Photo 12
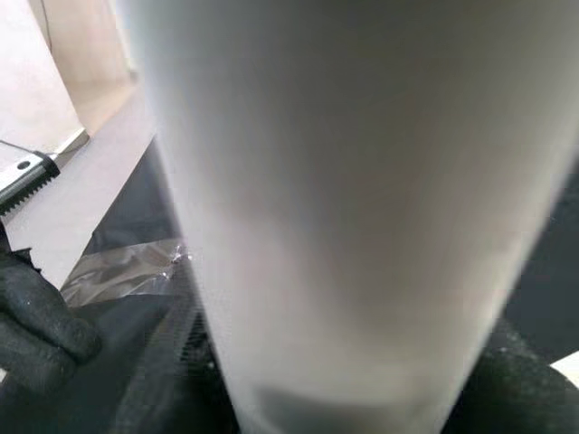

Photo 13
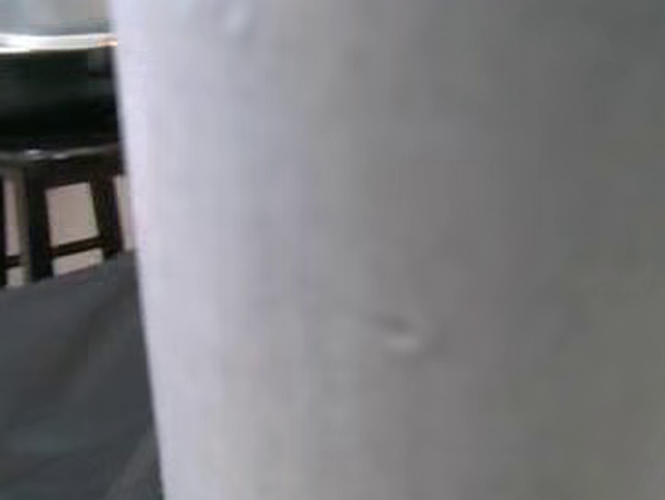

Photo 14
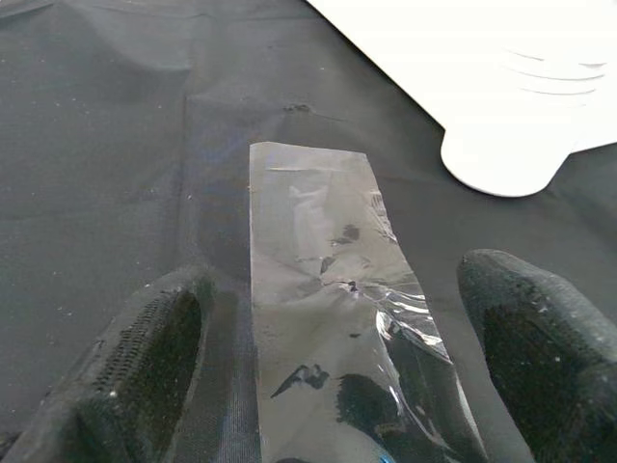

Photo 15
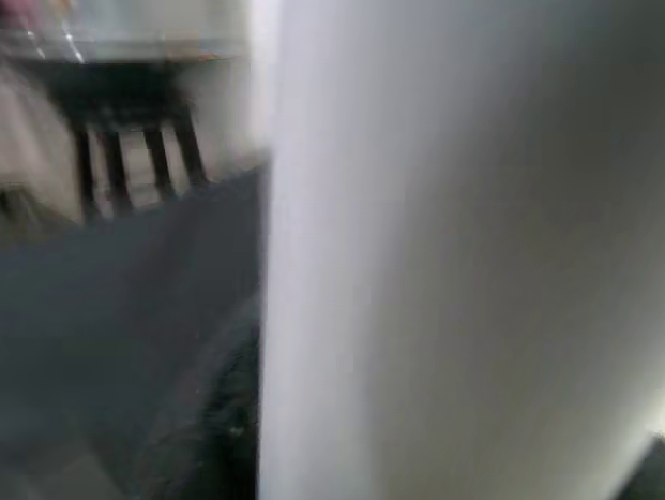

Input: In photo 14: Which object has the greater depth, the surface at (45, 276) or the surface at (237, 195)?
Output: the surface at (237, 195)
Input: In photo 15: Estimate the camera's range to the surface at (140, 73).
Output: 81.9 cm
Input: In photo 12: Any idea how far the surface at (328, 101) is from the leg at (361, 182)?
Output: 1.0 cm
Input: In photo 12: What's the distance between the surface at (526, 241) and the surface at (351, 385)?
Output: 3.5 cm
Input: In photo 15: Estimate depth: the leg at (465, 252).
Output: 4.9 cm
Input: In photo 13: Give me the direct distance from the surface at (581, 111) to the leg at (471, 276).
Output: 1.1 cm
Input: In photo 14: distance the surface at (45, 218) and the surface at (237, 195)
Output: 7.3 cm
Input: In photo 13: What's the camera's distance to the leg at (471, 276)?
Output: 4.3 cm
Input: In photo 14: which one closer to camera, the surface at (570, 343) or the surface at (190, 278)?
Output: the surface at (570, 343)
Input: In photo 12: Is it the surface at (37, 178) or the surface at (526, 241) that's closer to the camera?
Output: the surface at (526, 241)
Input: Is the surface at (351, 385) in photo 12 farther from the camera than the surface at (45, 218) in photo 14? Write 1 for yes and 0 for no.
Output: 0
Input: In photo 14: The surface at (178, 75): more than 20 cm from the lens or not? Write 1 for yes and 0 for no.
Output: 1
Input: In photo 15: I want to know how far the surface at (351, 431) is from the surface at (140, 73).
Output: 91.4 cm
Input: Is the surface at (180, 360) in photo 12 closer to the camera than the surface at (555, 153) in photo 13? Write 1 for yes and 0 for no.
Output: 0
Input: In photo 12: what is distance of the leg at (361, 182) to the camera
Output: 4.3 cm
